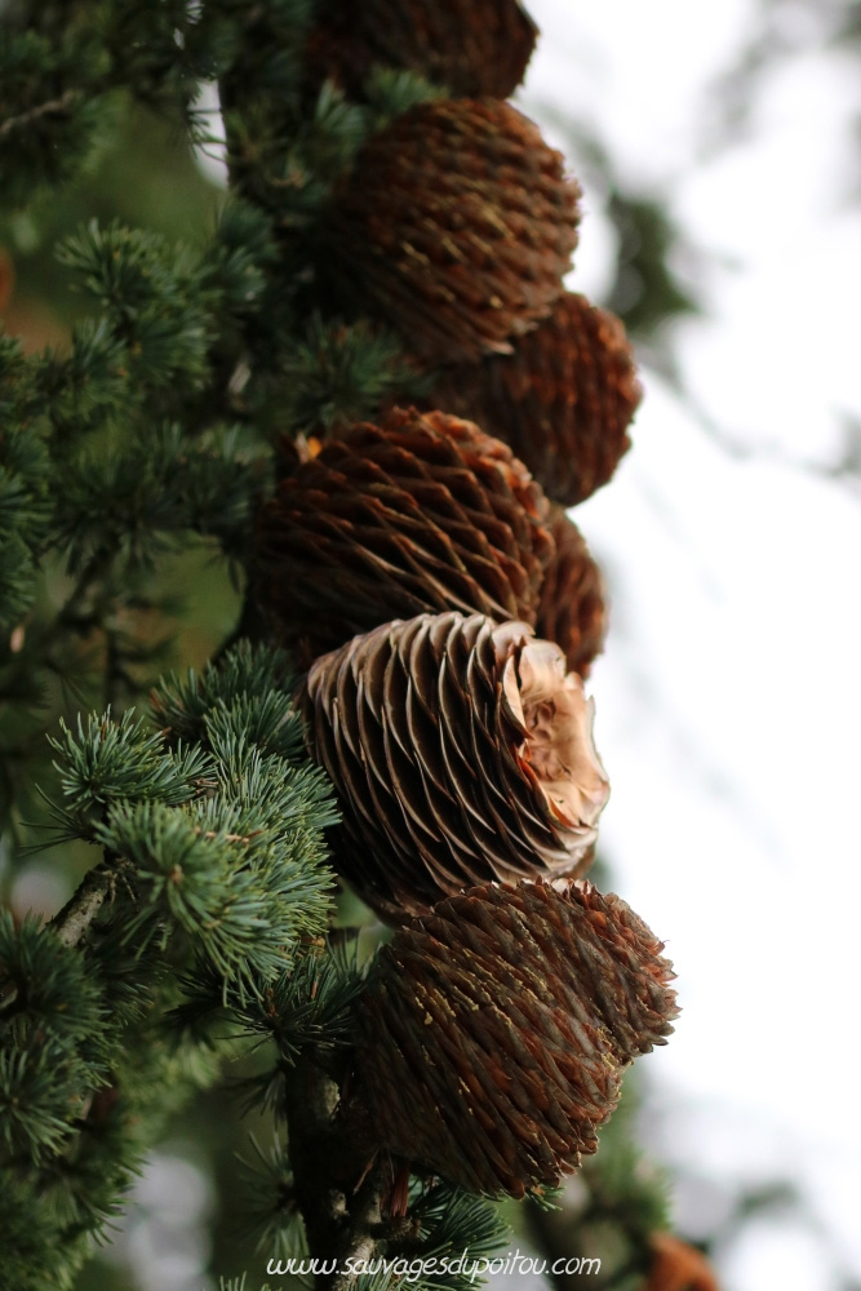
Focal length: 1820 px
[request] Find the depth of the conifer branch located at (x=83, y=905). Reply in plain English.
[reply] 40.8 centimetres, roughly.
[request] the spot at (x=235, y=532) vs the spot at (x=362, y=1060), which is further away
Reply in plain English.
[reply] My answer is the spot at (x=235, y=532).
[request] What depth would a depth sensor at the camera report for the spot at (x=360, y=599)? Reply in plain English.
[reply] 48.5 centimetres or so.
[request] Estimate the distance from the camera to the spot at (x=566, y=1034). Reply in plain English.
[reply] That's 40.8 centimetres.
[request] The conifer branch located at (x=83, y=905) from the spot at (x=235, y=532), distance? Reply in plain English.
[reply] My estimate is 16.7 centimetres.
